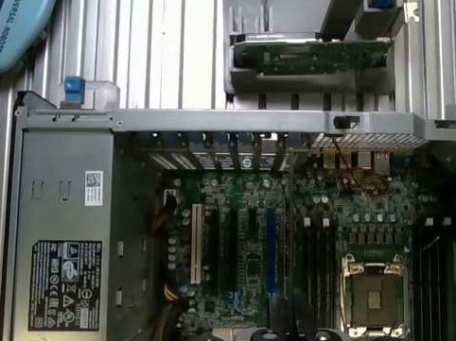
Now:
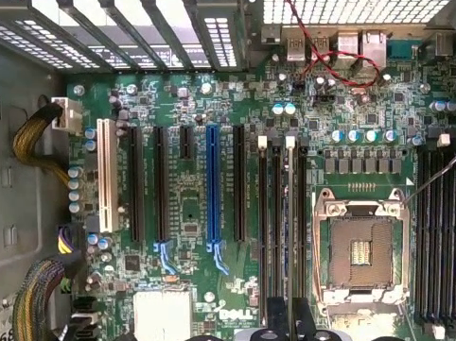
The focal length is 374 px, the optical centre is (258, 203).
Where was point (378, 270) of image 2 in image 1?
[387, 313]
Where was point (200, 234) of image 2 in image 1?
[259, 286]
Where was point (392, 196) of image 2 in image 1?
[395, 260]
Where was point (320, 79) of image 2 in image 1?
[345, 180]
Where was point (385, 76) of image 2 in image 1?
[388, 178]
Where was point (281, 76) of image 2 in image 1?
[319, 178]
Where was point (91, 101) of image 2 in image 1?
[185, 190]
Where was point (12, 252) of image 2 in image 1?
[144, 296]
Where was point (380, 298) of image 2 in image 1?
[389, 334]
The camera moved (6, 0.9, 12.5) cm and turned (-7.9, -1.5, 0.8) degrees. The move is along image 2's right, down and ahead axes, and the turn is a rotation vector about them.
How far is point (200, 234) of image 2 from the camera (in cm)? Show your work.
Same point in image 1: (259, 286)
Lens distortion: small
With the camera's turn undone = (259, 286) rotated by (7.9, 1.5, -0.8) degrees = (269, 233)
Shift in x = 269 - 200 = 69 px
Pixels from centre = 269 - 258 = 11 px
Depth = (focal length × move right - pixels from centre × move ahead) / shift = (374 × 6 - 11 × 12.5) / 69 = (2244 - 137.5) / 69 = 2106.5 / 69 = 30.5 cm
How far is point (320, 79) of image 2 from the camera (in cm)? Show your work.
Same point in image 1: (345, 180)
Lens distortion: small
With the camera's turn undone = (345, 180) rotated by (7.9, 1.5, -0.8) degrees = (356, 126)
Shift in y = 126 - 79 = 47 px
Pixels from centre = 126 - 203 = -77 px
Depth = (focal length × move down - pixels from centre × move ahead) / shift = (374 × 0.9 - (-77) × 12.5) / 47 = (336.6 - (-962.5)) / 47 = 1299.1 / 47 = 27.6 cm
